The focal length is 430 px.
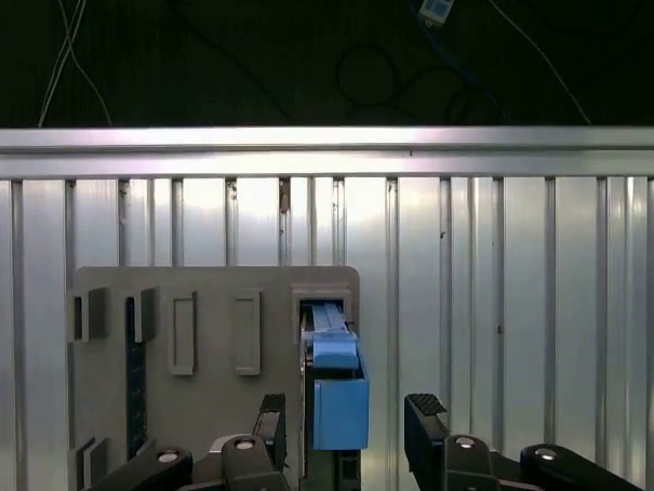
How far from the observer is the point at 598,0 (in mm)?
1168

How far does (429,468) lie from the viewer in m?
0.118

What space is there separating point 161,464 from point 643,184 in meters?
0.373

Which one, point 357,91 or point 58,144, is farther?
point 357,91

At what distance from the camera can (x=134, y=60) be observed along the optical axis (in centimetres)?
113.1

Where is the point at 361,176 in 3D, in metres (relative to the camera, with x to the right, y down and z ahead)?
(0.026, -0.051, 0.323)

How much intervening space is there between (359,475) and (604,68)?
1.373 meters

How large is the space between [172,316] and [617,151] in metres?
0.351

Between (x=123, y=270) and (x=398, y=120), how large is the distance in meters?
0.972

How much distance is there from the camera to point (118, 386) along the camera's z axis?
30.9cm

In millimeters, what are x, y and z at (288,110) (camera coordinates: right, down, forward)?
(-104, -358, 1141)

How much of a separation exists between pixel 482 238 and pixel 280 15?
1.040 meters

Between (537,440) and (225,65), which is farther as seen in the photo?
(225,65)

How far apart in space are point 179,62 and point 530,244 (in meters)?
1.091

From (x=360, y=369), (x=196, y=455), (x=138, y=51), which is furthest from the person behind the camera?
(x=138, y=51)

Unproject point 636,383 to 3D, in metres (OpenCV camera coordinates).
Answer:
(0.235, 0.105, 0.326)

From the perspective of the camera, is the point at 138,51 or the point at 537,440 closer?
the point at 537,440

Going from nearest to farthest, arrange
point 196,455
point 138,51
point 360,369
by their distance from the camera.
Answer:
point 360,369, point 196,455, point 138,51

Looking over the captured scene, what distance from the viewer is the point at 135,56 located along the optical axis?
113.1 centimetres

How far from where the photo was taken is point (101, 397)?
0.309 metres

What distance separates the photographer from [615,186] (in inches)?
12.83

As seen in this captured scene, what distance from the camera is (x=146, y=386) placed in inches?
12.17

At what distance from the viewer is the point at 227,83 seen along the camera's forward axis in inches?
44.72
